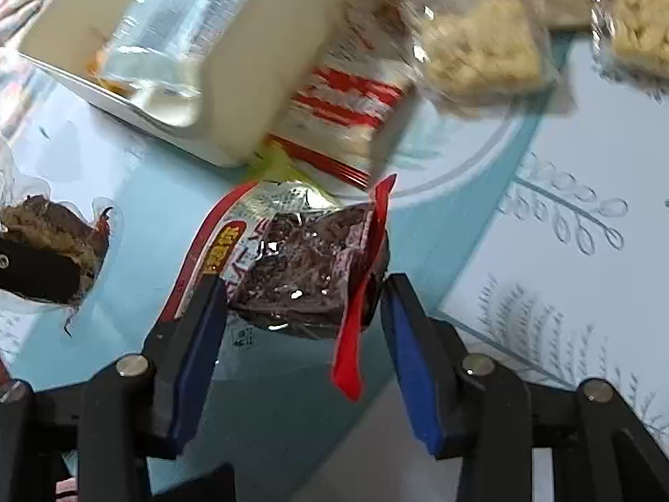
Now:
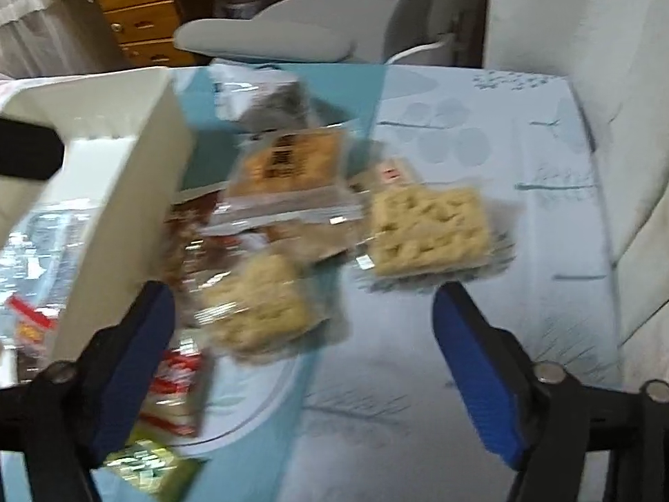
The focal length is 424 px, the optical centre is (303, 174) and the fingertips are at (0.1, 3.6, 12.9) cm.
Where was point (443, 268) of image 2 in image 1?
out of view
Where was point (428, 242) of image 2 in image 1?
out of view
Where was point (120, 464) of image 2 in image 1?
[258, 203]
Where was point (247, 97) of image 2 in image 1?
out of view
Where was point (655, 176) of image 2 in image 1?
out of view
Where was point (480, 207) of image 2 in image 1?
out of view
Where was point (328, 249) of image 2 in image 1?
[565, 16]
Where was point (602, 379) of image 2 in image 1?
out of view
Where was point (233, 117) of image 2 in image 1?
out of view
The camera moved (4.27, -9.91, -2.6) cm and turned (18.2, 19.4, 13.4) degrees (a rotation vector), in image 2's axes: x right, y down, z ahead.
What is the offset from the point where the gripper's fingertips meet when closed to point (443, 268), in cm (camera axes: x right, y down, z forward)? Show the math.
Same point in image 1: out of view, so can't triangulate
Depth by eye ≈ 27.2 cm
Right of the camera ≈ 9.5 cm
Down from the camera ≈ 6.5 cm
From the fingertips = (right, down, depth) - fingertips = (9.5, 6.5, 27.2) - (0.1, 3.6, 12.9) = (9.4, 2.9, 14.3) cm
Would closing now pinch that exact spot? no
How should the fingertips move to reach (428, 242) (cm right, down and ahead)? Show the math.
Same point in image 1: out of view, so can't triangulate
Depth by eye ≈ 27.2 cm
Right of the camera ≈ 8.3 cm
Down from the camera ≈ 4.6 cm
From the fingertips = (right, down, depth) - fingertips = (8.3, 4.6, 27.2) - (0.1, 3.6, 12.9) = (8.2, 1.0, 14.3) cm
Would closing now pinch that exact spot? no
